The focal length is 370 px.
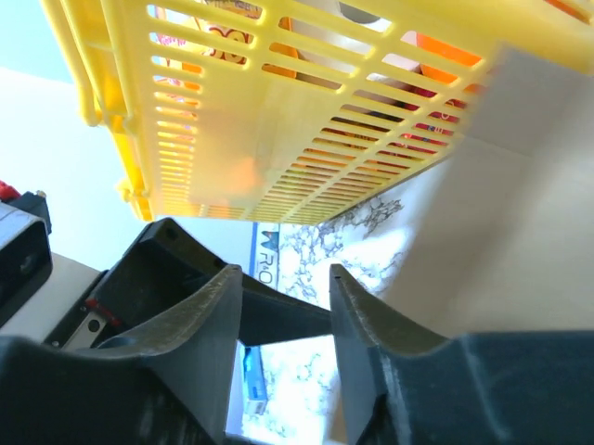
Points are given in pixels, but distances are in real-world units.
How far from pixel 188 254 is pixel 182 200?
0.206m

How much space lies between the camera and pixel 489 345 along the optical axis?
0.115 ft

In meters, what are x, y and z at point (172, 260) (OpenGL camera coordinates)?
(-0.071, -0.020, -0.203)

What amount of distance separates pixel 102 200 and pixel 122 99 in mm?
686

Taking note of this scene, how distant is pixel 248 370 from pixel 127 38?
0.602m

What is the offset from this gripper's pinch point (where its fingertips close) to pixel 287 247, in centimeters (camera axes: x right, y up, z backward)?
(-1.7, -2.4, -52.9)

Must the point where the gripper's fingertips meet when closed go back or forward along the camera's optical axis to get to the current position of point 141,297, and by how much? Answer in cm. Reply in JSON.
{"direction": "forward", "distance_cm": 4.4}

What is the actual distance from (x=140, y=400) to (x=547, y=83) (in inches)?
8.29

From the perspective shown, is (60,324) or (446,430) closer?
(446,430)

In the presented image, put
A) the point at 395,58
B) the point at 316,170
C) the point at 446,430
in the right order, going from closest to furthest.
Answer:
the point at 446,430 → the point at 395,58 → the point at 316,170

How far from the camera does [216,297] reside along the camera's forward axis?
0.112 m

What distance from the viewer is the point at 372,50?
0.517 feet

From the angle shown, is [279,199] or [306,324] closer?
[306,324]

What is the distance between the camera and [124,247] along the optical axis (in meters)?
0.783

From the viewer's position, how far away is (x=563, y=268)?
180 millimetres

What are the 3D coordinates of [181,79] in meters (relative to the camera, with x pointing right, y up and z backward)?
(-0.058, 0.072, -0.179)

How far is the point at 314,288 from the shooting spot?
50.6 centimetres

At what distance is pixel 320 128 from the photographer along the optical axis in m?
0.228

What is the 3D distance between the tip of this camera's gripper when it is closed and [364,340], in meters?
0.072

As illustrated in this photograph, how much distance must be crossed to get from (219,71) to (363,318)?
13.9 centimetres

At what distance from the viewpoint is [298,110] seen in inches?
8.17

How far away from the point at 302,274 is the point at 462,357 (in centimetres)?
53.0

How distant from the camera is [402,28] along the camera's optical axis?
5.67 inches

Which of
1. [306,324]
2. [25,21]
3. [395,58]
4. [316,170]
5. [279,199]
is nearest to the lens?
[395,58]

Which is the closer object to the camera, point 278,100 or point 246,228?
point 278,100

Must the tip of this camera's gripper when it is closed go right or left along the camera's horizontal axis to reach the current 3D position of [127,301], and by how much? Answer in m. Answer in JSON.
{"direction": "left", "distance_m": 0.082}

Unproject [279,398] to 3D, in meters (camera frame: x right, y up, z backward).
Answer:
(-0.030, -0.268, -0.559)
